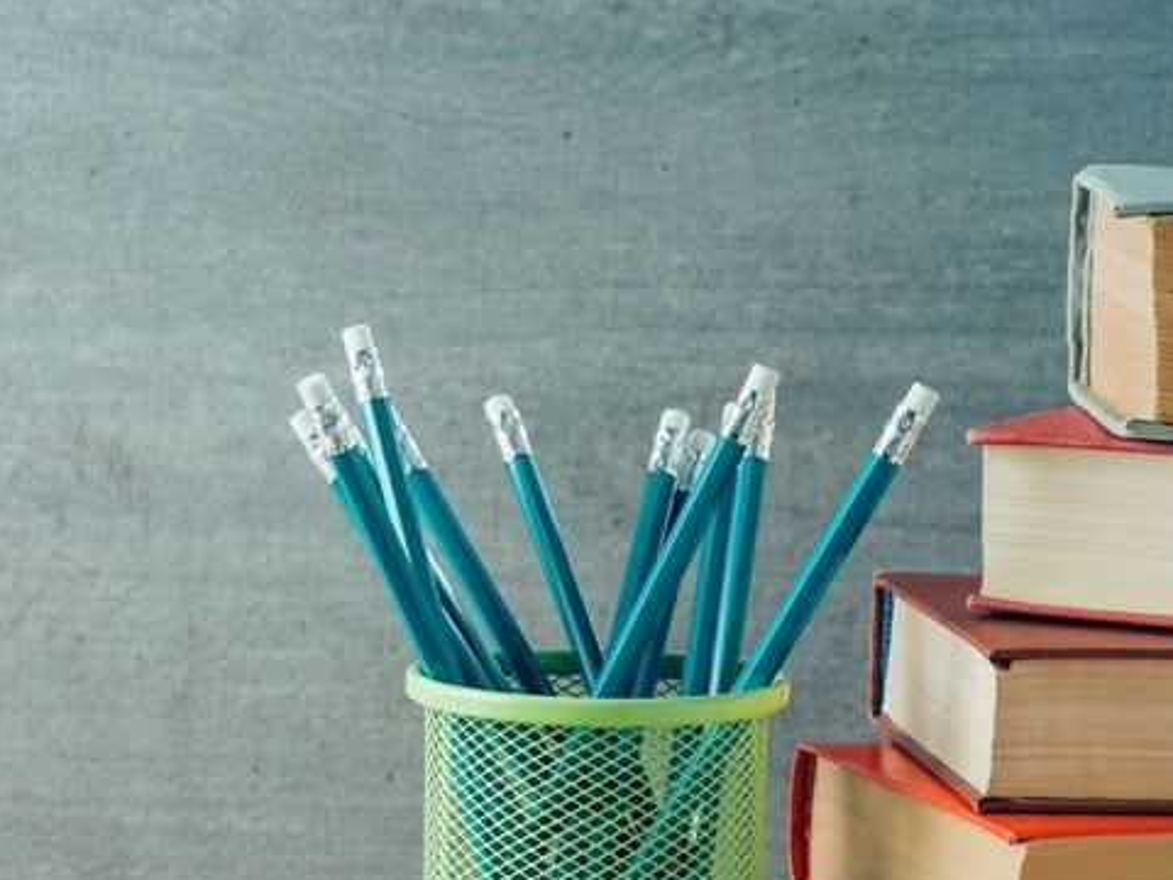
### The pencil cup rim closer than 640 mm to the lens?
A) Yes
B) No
B

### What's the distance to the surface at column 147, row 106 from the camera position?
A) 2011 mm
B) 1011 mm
B

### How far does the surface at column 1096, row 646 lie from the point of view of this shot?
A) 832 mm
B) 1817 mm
A

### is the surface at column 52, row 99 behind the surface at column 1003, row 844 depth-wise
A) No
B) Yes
B

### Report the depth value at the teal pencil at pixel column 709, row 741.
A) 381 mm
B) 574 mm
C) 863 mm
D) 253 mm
C

